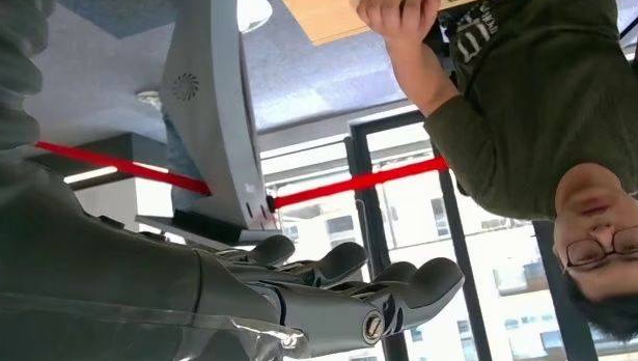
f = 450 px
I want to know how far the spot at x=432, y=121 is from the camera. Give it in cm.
85.4 centimetres
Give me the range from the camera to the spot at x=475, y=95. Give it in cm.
87.5 centimetres
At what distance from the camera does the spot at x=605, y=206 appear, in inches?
27.9 inches
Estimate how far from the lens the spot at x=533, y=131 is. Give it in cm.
80.5 centimetres
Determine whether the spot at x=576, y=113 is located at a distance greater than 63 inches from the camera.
no
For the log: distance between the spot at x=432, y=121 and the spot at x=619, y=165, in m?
0.338 metres
